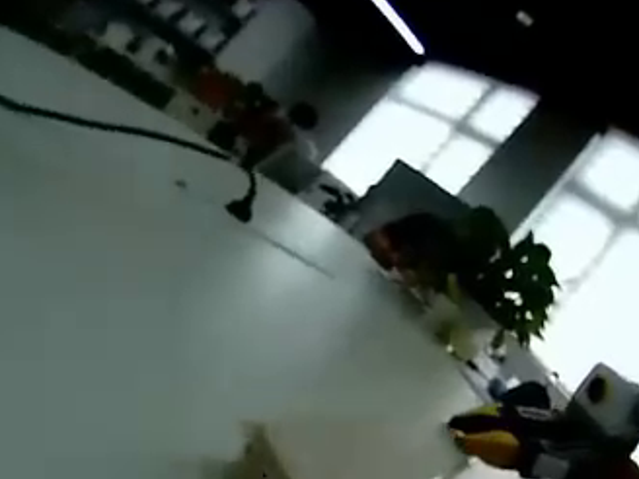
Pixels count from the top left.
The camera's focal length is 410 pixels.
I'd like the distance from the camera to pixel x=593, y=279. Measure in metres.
I'd estimate 2.16 metres.
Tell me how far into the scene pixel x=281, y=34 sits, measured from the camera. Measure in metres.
Maybe 4.78 metres.
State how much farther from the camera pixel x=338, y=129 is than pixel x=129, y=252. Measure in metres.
Pixel x=338, y=129 is farther by 4.38 metres.
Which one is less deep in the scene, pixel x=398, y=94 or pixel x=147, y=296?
Pixel x=147, y=296 is closer.
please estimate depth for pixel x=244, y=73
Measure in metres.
I'd estimate 4.75 metres.
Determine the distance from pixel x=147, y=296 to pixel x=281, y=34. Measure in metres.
The distance is about 5.32 metres.
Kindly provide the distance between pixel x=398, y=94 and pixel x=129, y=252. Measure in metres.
4.42 metres
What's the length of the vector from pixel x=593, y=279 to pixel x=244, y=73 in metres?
They're about 4.36 metres apart.
